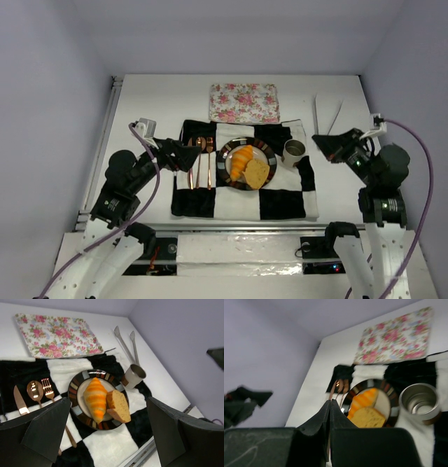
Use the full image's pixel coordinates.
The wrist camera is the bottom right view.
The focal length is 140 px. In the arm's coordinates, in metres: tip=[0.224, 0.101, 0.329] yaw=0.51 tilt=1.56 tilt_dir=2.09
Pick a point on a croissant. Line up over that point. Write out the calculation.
Croissant: pixel (363, 400)
Where the gripper would land: (418, 450)
Error right in the picture ~ -0.099 m
Error up in the picture ~ 0.159 m
Picture right, in the arm's axes = (cos(yaw), sin(yaw)) = (cos(0.51), sin(0.51)) = (0.873, 0.488)
Picture up, in the arm's axes = (-sin(yaw), cos(yaw)) = (-0.488, 0.873)
Move = error right * picture right + error up * picture up = -0.099 * (0.873, 0.488) + 0.159 * (-0.488, 0.873) = (-0.164, 0.090) m
New position = tip + move = (0.224, 0.101) + (-0.164, 0.090) = (0.060, 0.191) m
Distance to move = sqrt((-0.164)**2 + 0.090**2) = 0.187 m
Already lined up (within 0.02 m)? 0.187 >= 0.02, so no
